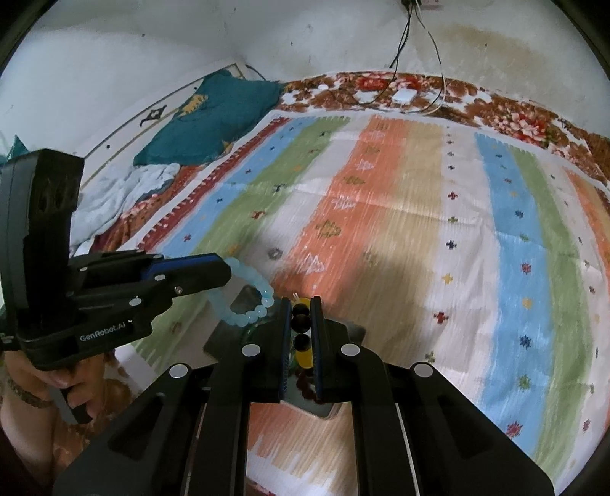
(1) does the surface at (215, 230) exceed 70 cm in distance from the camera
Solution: No.
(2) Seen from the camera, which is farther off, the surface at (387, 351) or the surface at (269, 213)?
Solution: Of the pair the surface at (387, 351) and the surface at (269, 213), the one farther out is the surface at (269, 213).
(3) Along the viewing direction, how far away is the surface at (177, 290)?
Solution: Along the camera's viewing axis, the surface at (177, 290) is 12.2 cm out.
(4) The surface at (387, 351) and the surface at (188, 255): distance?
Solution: The actual distance between the surface at (387, 351) and the surface at (188, 255) is close to 36.8 cm.
